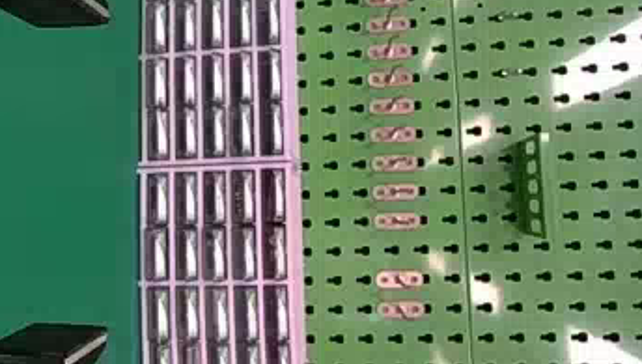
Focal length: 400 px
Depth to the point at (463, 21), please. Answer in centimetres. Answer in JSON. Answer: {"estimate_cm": 71.7}
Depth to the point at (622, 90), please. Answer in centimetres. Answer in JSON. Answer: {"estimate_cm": 69.4}
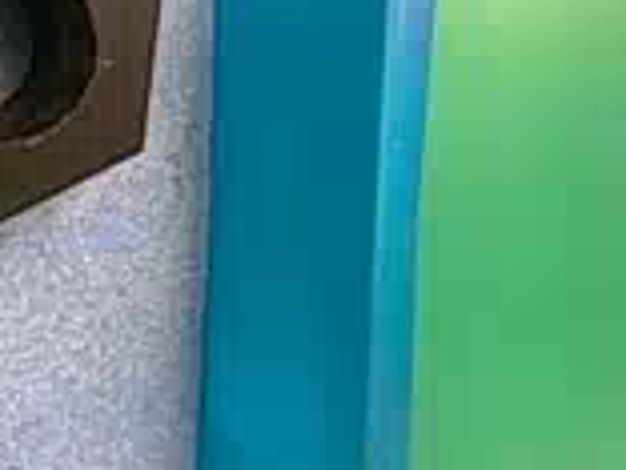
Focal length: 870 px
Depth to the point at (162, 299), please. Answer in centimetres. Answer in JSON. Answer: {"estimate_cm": 33.3}
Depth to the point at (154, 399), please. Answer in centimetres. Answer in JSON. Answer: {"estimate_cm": 33.9}
